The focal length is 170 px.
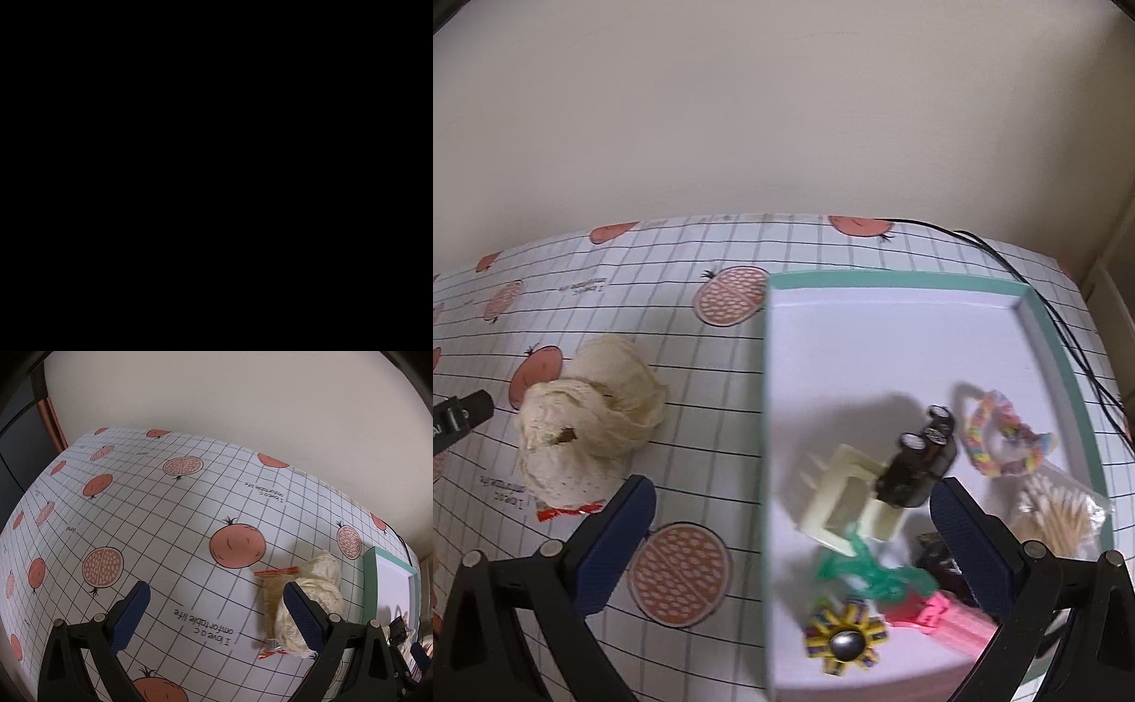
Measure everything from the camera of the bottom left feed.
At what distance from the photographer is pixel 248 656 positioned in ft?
0.462

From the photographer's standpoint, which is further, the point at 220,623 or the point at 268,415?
the point at 268,415

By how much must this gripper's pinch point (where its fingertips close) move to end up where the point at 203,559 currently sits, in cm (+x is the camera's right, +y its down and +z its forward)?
(-1.4, -0.7, 6.4)

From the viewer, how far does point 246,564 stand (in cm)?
19.3

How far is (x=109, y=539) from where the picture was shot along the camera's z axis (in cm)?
20.3

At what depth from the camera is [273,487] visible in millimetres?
257

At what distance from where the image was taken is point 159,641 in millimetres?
145

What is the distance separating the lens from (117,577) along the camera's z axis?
0.584 feet

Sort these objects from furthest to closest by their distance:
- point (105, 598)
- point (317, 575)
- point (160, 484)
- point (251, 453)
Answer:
point (251, 453) > point (160, 484) > point (105, 598) > point (317, 575)

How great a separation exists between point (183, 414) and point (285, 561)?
40.4 cm

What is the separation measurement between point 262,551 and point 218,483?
129mm

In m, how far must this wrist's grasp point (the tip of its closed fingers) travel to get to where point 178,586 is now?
0.066

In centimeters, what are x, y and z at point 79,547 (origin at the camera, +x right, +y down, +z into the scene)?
(-21.2, 1.8, 19.3)

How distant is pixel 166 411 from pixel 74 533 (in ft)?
1.217

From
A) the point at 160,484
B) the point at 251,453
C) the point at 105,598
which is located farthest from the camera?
the point at 251,453

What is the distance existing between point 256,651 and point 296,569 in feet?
0.342

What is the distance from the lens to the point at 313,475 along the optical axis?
1.042 feet

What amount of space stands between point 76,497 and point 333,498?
1.679 feet

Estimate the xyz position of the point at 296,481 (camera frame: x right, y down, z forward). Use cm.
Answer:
(15.2, -10.1, 27.2)

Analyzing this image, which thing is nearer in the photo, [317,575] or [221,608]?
[317,575]

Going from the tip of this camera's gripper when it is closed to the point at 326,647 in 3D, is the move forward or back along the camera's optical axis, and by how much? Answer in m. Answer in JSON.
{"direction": "back", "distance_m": 0.085}

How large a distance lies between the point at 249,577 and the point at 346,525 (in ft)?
0.694

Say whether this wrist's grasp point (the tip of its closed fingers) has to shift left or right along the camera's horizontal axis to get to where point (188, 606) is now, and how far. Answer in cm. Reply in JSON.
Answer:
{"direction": "left", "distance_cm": 3.0}

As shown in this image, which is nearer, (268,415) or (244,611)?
(244,611)

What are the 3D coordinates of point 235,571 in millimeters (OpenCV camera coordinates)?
(24, 42, 189)

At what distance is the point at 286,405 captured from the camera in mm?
228

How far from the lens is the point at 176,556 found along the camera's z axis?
19.5cm
